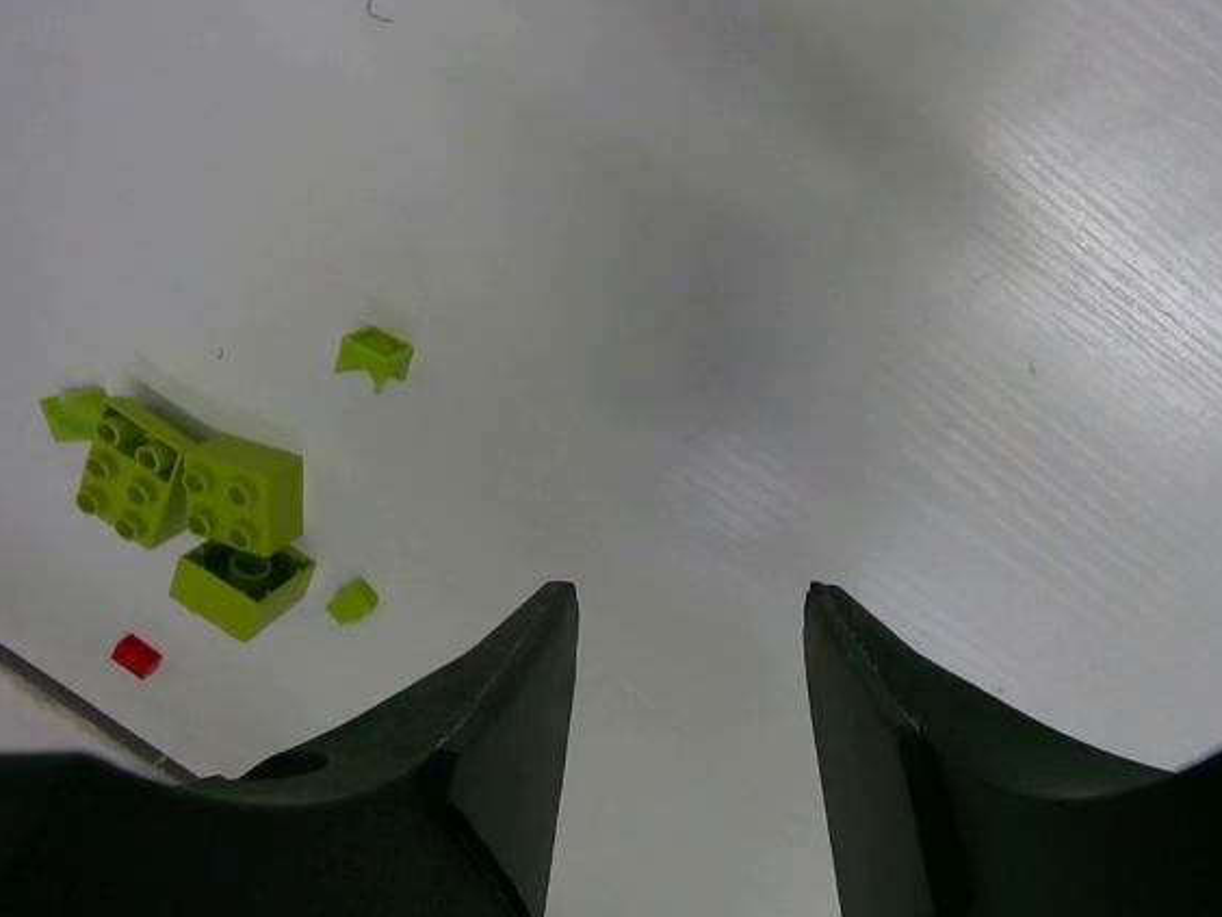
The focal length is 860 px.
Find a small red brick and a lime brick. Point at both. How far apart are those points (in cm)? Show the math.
Small red brick: at (133, 651), depth ~ 33.9 cm
Lime brick: at (228, 586), depth ~ 28.2 cm
Offset across the image ~ 7.8 cm
Depth offset = 33.9 - 28.2 = 5.7 cm
Straight-line distance = sqrt(offset across the image**2 + depth offset**2) = sqrt(7.8**2 + 5.7**2) = 9.7 cm
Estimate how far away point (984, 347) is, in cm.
23.0
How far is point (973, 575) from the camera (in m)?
0.26
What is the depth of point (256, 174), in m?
0.26
